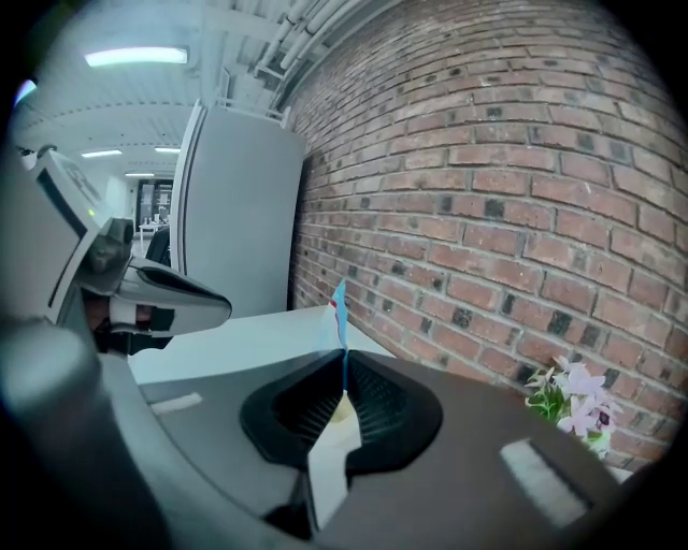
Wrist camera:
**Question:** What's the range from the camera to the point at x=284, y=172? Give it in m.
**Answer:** ~0.649 m

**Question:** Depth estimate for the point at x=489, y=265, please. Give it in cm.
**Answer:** ~25.4 cm

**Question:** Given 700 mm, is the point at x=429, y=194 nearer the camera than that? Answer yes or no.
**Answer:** yes

